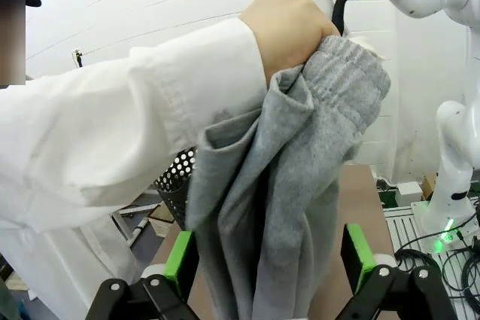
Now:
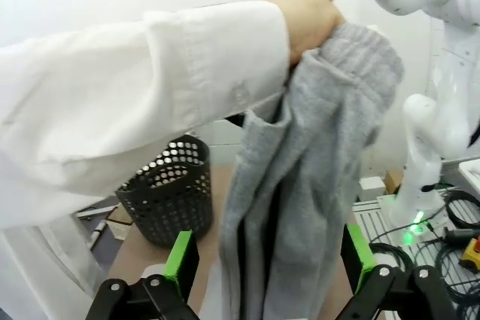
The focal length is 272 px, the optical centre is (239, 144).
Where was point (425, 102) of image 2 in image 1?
[457, 108]
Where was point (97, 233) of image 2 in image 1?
[139, 230]
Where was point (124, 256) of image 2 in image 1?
[163, 252]
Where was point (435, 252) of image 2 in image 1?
[463, 261]
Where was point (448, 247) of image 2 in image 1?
[476, 256]
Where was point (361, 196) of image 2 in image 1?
[398, 202]
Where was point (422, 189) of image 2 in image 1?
[452, 197]
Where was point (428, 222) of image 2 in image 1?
[458, 230]
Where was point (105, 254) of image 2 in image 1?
[145, 251]
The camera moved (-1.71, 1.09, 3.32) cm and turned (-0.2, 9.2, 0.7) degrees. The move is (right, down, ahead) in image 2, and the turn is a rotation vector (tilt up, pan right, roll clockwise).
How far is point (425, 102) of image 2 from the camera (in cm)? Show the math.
Same point in image 1: (457, 108)
Lens distortion: too large to triangulate
Estimated depth ~ 59.4 cm
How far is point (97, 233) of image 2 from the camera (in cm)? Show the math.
Same point in image 1: (139, 230)
Lens distortion: too large to triangulate
Estimated depth ~ 187.1 cm
